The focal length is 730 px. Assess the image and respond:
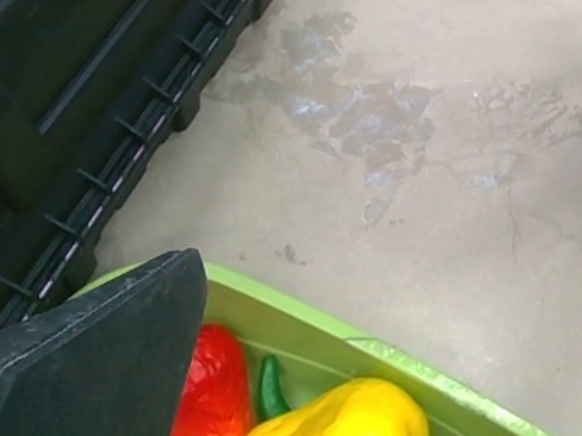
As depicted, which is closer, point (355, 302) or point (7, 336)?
point (7, 336)

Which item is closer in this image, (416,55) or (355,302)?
(355,302)

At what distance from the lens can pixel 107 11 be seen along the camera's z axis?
0.34 m

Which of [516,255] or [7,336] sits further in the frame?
[516,255]

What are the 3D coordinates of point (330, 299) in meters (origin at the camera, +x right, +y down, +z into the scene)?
(0.025, 0.049, 0.459)

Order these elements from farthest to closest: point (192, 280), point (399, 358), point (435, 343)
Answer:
point (435, 343), point (399, 358), point (192, 280)

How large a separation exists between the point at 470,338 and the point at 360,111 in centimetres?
17.4

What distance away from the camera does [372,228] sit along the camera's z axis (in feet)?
1.57

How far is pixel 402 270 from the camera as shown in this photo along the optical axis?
46.7cm

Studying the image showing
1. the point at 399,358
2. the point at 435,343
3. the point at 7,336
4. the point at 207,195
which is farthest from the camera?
the point at 207,195

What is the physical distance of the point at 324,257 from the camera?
470 millimetres

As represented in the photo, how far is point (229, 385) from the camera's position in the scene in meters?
0.39

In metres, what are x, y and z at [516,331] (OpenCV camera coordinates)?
(0.142, 0.073, 0.452)

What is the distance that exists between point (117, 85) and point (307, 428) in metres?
0.18

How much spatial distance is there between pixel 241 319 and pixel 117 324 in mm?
286

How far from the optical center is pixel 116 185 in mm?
368

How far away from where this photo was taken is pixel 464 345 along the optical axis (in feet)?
1.47

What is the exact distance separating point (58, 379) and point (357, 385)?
0.893 ft

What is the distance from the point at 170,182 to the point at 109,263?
61mm

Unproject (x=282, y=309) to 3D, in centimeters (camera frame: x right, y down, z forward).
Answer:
(-0.2, 4.4, 37.1)

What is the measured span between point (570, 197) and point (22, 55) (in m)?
0.35

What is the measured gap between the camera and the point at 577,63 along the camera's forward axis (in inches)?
21.14

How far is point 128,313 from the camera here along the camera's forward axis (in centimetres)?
12.2
